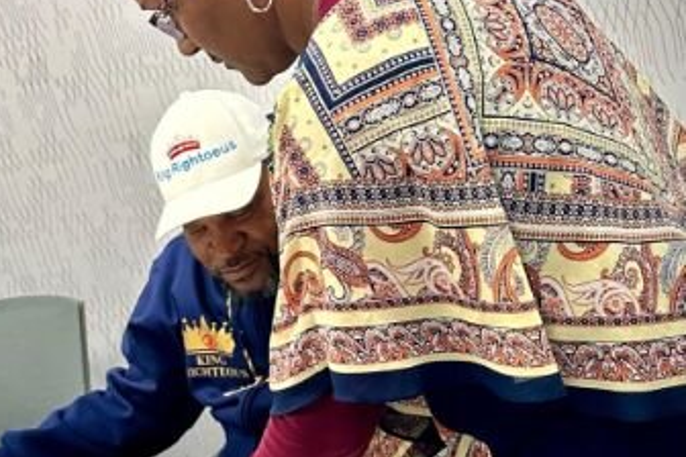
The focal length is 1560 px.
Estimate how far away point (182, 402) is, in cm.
211.0
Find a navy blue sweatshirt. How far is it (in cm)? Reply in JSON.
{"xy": [158, 384], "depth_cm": 207.0}
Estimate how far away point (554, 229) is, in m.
1.320
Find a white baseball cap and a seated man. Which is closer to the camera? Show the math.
White baseball cap: at (207, 156), depth: about 182.5 cm
Seated man: at (211, 353), depth: about 201.0 cm
Depths: 182.5 < 201.0
Closer: white baseball cap
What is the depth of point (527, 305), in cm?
130.1
